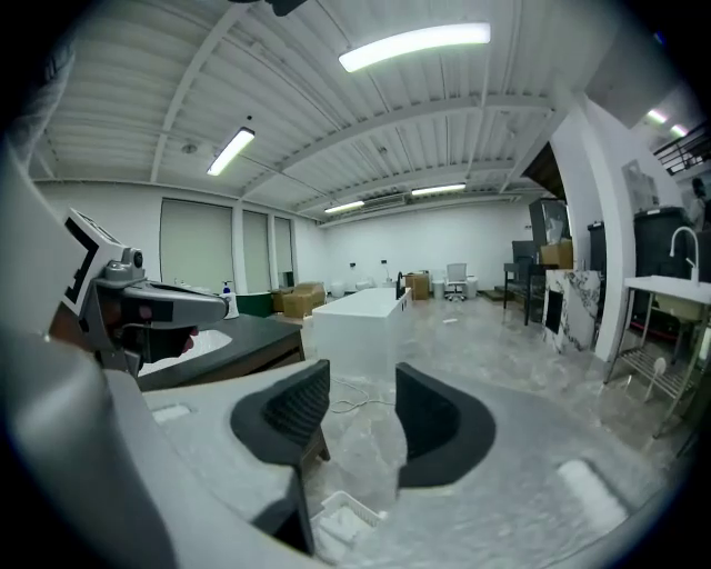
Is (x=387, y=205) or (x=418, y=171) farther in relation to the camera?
(x=387, y=205)

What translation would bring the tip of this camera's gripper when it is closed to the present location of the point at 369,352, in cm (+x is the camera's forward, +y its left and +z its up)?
(117.5, -7.5, -53.0)

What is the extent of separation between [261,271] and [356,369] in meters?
3.741

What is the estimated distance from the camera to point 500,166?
2.329 m

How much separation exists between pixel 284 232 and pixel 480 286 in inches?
230.02

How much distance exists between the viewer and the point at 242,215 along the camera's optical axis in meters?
3.414

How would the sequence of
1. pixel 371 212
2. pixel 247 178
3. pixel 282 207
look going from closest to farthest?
pixel 247 178, pixel 282 207, pixel 371 212

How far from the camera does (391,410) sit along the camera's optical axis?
92.9 centimetres

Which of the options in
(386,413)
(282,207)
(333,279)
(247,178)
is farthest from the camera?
(333,279)

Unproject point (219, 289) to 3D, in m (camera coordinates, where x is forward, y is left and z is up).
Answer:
(2.970, 3.008, -0.206)

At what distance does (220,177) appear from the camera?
234.9 centimetres

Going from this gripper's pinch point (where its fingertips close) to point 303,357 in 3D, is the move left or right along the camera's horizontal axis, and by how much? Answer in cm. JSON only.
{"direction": "left", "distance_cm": 19.4}

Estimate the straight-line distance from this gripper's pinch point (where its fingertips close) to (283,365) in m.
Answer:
0.487

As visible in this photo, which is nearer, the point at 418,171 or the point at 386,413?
the point at 386,413

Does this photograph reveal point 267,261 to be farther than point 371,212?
No

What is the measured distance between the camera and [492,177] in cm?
294.6

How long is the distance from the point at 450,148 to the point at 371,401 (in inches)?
143.57

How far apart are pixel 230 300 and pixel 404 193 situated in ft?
14.112

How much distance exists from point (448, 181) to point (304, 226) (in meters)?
4.311

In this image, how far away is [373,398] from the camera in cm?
106.1

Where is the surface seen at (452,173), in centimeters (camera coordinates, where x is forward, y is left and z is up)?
(279.8, -183.0, 211.4)

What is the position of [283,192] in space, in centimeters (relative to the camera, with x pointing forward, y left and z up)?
(359.2, 185.3, 209.6)

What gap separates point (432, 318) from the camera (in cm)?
269.9

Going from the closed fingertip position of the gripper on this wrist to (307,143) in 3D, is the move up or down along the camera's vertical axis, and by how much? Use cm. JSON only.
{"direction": "up", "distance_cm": 211.4}

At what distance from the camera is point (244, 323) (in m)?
0.579

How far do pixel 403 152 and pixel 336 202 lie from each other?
2.389m

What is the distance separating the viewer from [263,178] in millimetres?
2665
